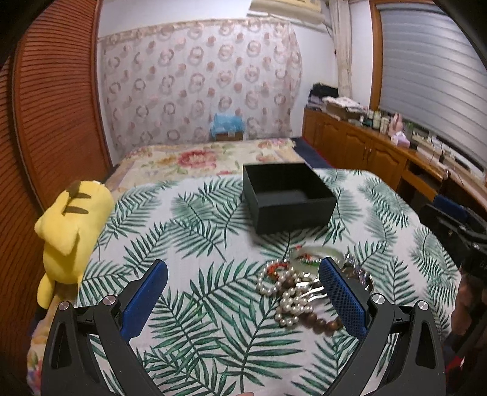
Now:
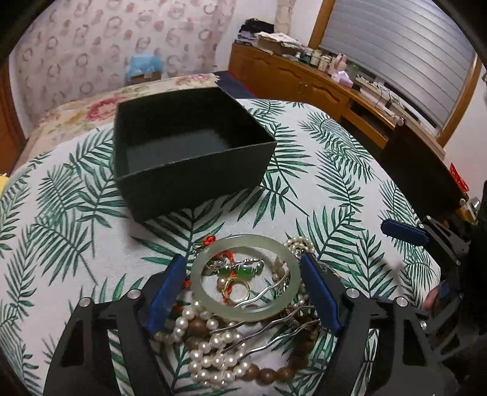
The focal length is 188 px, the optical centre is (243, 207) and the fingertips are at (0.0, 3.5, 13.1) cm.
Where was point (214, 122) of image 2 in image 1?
[300, 185]
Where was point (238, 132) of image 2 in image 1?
[315, 192]
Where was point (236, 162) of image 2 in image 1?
[316, 208]
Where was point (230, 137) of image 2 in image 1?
[309, 194]
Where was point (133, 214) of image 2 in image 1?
[256, 230]
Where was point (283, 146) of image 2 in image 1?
[344, 203]
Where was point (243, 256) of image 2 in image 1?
[316, 258]
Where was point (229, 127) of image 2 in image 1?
[309, 188]
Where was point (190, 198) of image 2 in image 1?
[289, 226]
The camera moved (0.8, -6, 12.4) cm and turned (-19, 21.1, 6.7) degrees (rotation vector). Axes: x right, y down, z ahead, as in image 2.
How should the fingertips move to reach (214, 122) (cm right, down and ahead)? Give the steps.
In image 1: (300, 185)
Lens distortion: too large to triangulate
Estimated depth ≈ 22.4 cm
Right of the camera ≈ -3.8 cm
Down from the camera ≈ -11.0 cm
From the fingertips = (right, down, depth) - fingertips = (-3.8, -11.0, 22.4) - (0.0, 3.5, 13.1) = (-3.8, -14.5, 9.3) cm
Would closing now pinch that exact spot? no
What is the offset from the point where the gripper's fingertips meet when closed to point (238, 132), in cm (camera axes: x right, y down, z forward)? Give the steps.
In image 1: (315, 192)
Lens distortion: small
Corrected for the turn = (315, 192) rotated by (19, -21.1, -6.7) degrees = (239, 123)
Disparity in y = 123 - 132 = -9 px, too small to triangulate
Estimated depth ≈ 19.3 cm
Right of the camera ≈ -0.5 cm
Down from the camera ≈ -8.2 cm
From the fingertips = (right, down, depth) - fingertips = (-0.5, -8.2, 19.3) - (0.0, 3.5, 13.1) = (-0.5, -11.7, 6.2) cm
Would closing now pinch that exact spot? no
